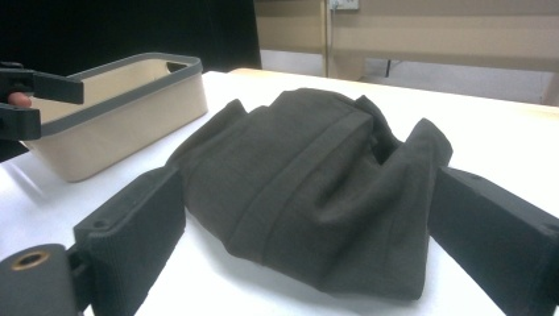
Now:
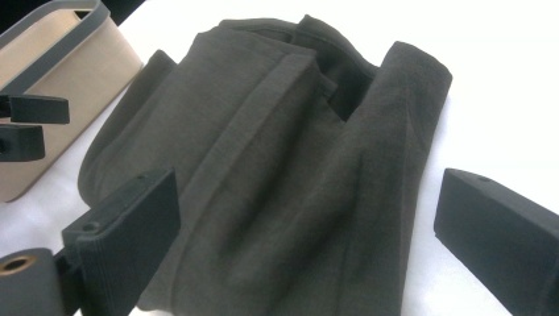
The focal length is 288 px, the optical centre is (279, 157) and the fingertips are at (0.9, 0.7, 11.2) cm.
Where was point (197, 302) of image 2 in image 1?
[291, 235]
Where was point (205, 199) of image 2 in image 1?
[302, 175]
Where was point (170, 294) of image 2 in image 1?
[268, 230]
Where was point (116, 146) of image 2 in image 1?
[207, 148]
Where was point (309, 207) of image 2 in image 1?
[375, 187]
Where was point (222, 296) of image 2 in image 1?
[313, 230]
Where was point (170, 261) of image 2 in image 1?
[273, 208]
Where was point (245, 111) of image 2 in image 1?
[328, 134]
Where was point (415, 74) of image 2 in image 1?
[434, 138]
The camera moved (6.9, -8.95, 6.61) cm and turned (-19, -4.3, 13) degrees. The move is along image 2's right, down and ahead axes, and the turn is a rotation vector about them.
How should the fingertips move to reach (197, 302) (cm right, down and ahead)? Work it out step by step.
In image 1: (291, 235)
Lens distortion: small
Corrected for the turn = (291, 235) rotated by (19, 4.3, -13) degrees = (318, 132)
Parallax in y = 132 - 302 = -170 px
Pixels from centre = 132 - 157 = -25 px
Depth = (focal length * move down - pixels from centre * move ahead) / parallax = (288 * (-8.95) - (-25) * 6.61) / (-170) = (-2577.6 - (-165.25)) / (-170) = -2412.35 / (-170) = 14.2 cm
Right of the camera = (x - centre x) * depth / focal length = (197 - 279) * 14.2 / 288 = -4.0 cm
Down from the camera = (y - centre y) * depth / focal length = (302 - 157) * 14.2 / 288 = 7.1 cm
Offset = (right, down, depth) - fingertips = (-4.0, 7.1, 14.2) - (0.9, 0.7, 11.2) = (-4.9, 6.4, 3.0) cm
Between the fingers? no
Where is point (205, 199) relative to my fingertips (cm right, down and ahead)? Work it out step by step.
In image 1: (302, 175)
Lens distortion: small
Corrected for the turn = (302, 175) rotated by (19, 4.3, -13) degrees = (318, 69)
Parallax in y = 69 - 199 = -130 px
Pixels from centre = 69 - 157 = -88 px
Depth = (focal length * move down - pixels from centre * move ahead) / parallax = (288 * (-8.95) - (-88) * 6.61) / (-130) = (-2577.6 - (-581.68)) / (-130) = -1995.92 / (-130) = 15.4 cm
Right of the camera = (x - centre x) * depth / focal length = (205 - 279) * 15.4 / 288 = -4.0 cm
Down from the camera = (y - centre y) * depth / focal length = (199 - 157) * 15.4 / 288 = 2.2 cm
Offset = (right, down, depth) - fingertips = (-4.0, 2.2, 15.4) - (0.9, 0.7, 11.2) = (-4.9, 1.5, 4.2) cm
Between the fingers? no
